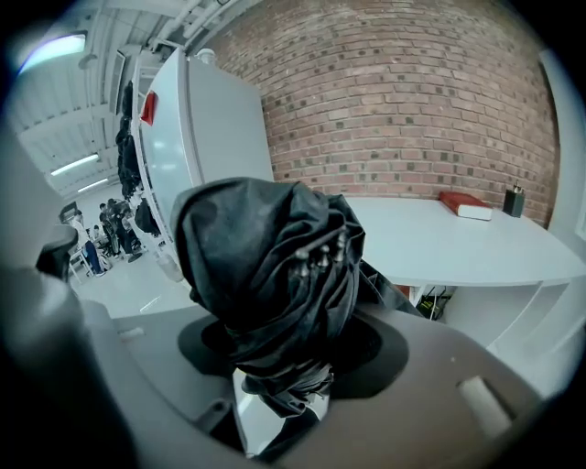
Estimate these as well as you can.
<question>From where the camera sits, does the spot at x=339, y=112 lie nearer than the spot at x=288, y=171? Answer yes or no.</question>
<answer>yes</answer>
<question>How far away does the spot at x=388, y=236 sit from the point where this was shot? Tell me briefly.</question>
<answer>Looks like 34.5 cm.</answer>
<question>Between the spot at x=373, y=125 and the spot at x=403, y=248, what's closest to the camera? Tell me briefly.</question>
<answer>The spot at x=403, y=248, I think.</answer>
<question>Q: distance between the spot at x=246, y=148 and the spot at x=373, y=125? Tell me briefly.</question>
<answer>approx 65.2 cm</answer>
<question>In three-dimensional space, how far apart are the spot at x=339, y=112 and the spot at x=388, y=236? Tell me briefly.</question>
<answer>Somewhere around 68.8 cm.</answer>
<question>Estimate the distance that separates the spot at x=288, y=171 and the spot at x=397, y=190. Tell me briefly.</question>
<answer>Roughly 66.0 cm in a straight line.</answer>
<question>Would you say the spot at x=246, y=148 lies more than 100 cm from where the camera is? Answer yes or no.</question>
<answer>no</answer>
